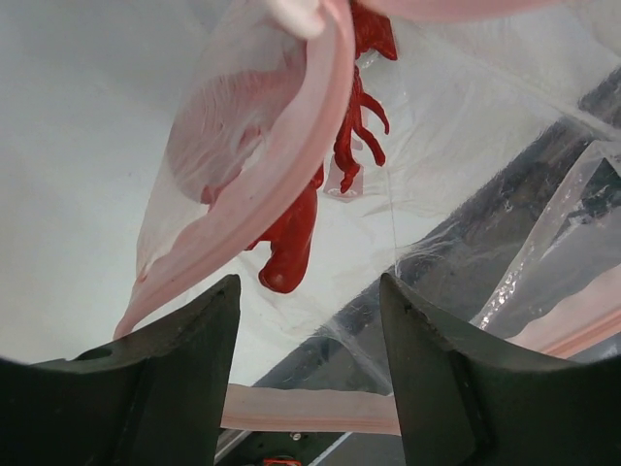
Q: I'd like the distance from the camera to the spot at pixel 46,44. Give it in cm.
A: 25
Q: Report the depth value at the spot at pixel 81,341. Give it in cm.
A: 33
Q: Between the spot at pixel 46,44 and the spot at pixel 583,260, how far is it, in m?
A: 0.68
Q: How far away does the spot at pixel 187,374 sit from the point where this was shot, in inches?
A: 3
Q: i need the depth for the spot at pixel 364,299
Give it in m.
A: 0.44
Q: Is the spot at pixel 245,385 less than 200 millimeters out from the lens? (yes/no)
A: No.
